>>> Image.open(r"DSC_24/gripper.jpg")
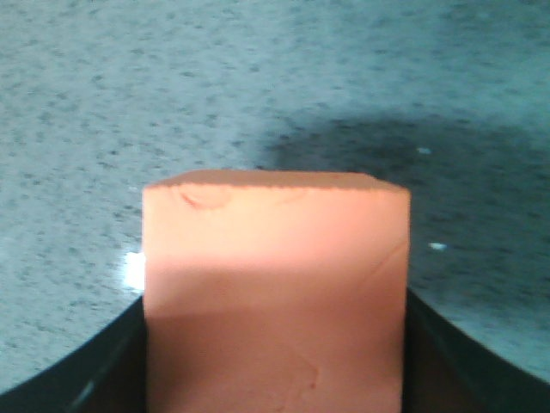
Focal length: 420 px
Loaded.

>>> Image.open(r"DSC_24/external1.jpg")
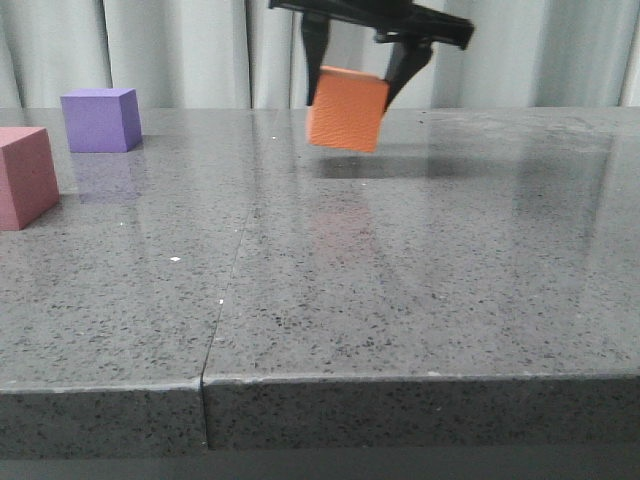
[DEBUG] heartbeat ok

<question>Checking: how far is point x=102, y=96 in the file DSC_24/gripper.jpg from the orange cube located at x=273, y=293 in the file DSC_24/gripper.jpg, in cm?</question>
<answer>14.1 cm</answer>
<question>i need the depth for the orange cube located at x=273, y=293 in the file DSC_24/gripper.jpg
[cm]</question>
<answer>8.2 cm</answer>
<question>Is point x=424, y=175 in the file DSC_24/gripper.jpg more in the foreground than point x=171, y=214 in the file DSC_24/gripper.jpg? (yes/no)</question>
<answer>no</answer>
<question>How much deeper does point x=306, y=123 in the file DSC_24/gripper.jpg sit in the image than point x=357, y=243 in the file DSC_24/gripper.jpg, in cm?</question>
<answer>8.6 cm</answer>
